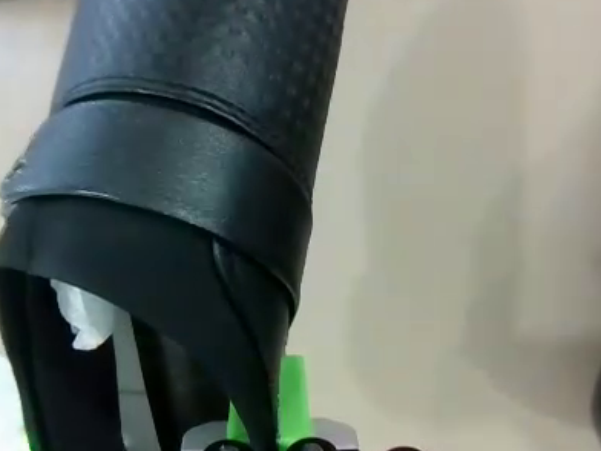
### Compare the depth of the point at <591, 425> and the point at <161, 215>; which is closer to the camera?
The point at <161, 215>.

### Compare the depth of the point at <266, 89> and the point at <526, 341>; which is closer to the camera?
The point at <266, 89>.

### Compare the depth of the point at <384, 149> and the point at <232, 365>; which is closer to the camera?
The point at <232, 365>.

